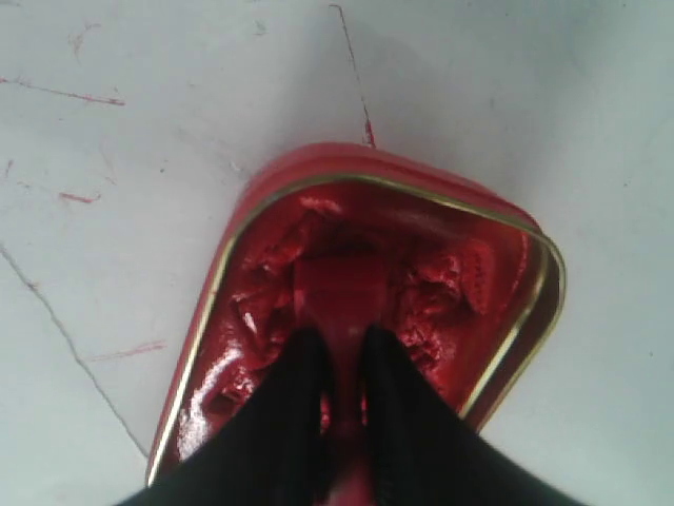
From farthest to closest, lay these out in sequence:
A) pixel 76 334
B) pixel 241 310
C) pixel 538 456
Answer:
pixel 538 456, pixel 76 334, pixel 241 310

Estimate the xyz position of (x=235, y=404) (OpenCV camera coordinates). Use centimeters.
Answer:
(-2.8, 4.8, 14.3)

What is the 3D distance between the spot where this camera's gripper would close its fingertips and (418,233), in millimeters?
39

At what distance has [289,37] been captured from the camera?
0.468 ft

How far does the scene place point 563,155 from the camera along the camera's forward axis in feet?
0.541

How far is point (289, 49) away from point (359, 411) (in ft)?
0.315

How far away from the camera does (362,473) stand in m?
0.101

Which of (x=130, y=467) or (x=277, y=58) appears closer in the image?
(x=277, y=58)

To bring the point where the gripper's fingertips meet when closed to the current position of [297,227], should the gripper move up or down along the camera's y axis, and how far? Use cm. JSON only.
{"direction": "up", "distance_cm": 3.2}

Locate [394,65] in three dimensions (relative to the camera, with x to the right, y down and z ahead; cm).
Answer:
(1.7, -4.7, 14.9)

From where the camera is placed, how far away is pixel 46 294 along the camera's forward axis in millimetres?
149

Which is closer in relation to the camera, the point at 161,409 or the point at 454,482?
the point at 454,482

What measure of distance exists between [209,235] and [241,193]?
0.62 inches

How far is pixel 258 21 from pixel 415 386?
0.103m

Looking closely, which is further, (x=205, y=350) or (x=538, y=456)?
(x=538, y=456)

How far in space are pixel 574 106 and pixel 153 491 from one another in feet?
0.505

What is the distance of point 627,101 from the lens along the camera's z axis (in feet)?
0.538

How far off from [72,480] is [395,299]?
4.67 inches

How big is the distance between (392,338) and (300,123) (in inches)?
2.75

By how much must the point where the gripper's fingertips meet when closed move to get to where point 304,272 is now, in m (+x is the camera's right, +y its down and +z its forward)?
(-0.009, -0.022, 0.002)

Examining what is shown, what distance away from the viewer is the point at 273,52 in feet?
0.469

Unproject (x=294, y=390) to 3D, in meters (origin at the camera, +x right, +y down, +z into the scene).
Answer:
(-0.007, 0.027, 0.088)

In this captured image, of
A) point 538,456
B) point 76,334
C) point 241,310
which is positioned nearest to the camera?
point 241,310

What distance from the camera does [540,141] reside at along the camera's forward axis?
162 millimetres

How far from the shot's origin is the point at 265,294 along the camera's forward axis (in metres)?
0.132

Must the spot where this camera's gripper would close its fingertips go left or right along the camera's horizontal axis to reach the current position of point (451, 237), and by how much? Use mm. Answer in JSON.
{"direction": "right", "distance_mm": 28}

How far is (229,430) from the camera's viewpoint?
0.251ft
